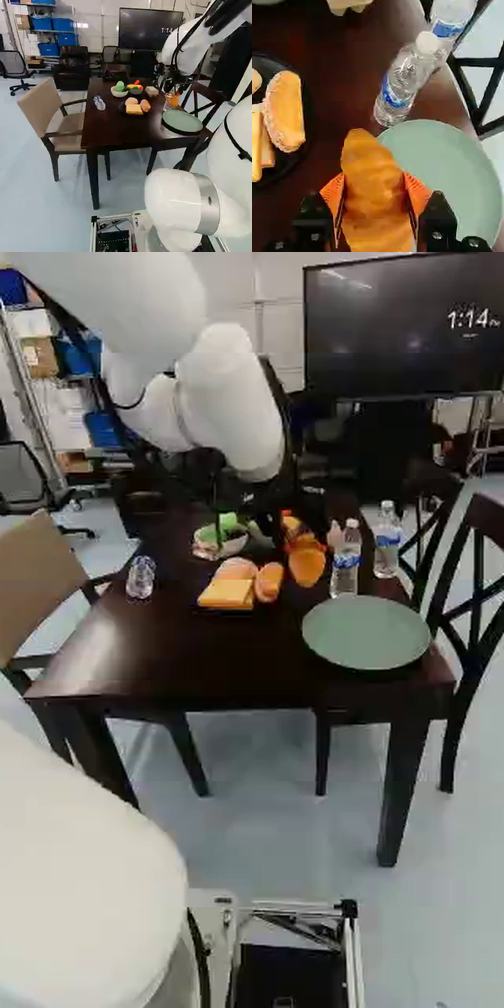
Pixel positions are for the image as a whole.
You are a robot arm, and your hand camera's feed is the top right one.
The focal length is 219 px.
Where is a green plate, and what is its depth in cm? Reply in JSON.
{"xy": [458, 176], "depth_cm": 39.6}
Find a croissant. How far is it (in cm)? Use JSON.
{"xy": [375, 214], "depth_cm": 16.7}
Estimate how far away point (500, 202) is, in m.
0.377
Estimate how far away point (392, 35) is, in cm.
48.2
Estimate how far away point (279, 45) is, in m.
0.441
